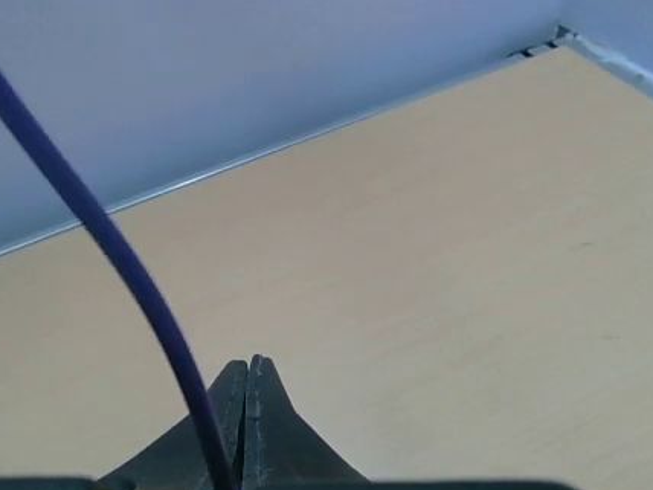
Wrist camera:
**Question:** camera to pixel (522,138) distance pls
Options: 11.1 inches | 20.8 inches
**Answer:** 20.8 inches

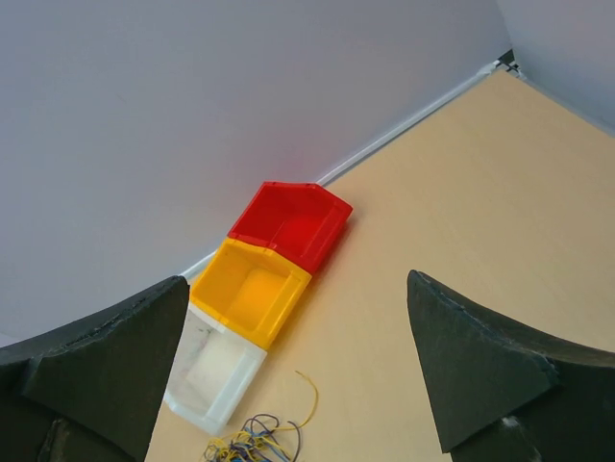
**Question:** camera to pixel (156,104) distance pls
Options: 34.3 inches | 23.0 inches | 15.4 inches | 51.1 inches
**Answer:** 23.0 inches

